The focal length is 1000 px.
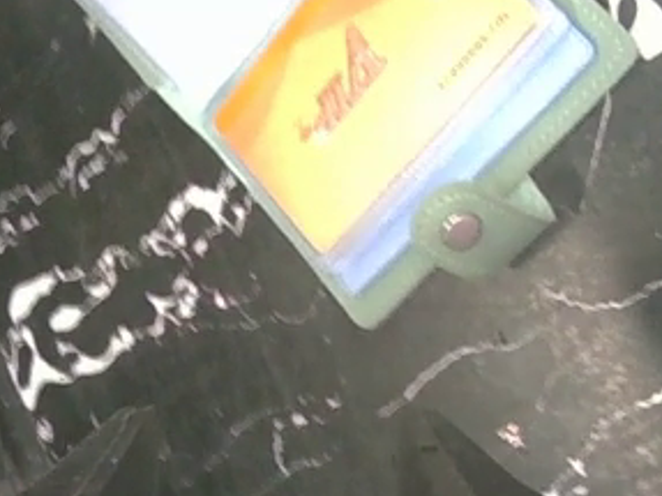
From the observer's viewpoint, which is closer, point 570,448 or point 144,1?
point 570,448

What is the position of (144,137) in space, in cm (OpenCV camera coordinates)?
(-6.0, -3.5, 32.2)

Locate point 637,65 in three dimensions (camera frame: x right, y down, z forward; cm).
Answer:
(7.4, -4.4, 24.8)

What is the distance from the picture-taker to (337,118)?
0.898ft

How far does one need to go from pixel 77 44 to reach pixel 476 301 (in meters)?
0.161

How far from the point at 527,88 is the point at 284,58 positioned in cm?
7.0

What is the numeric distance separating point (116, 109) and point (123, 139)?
10 millimetres

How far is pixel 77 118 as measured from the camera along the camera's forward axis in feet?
1.100

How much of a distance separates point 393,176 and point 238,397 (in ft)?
0.295

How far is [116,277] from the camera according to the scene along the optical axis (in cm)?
33.1

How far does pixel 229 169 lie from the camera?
0.307 meters

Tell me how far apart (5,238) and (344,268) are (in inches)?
5.64

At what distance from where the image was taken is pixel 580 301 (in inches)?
10.14

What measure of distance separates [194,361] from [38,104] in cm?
10.6

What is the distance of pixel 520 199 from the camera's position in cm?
26.1

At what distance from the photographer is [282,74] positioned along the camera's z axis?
0.282m

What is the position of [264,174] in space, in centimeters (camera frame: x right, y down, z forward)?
(-1.9, -2.1, 28.6)

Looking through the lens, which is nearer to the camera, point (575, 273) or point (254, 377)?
point (575, 273)

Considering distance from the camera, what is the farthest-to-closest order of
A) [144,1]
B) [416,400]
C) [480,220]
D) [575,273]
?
1. [144,1]
2. [416,400]
3. [575,273]
4. [480,220]

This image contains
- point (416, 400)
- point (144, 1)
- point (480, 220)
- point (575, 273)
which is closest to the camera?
point (480, 220)

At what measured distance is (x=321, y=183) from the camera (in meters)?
0.277

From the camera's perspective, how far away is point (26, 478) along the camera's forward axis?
35.9 centimetres

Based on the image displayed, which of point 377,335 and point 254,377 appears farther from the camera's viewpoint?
point 254,377
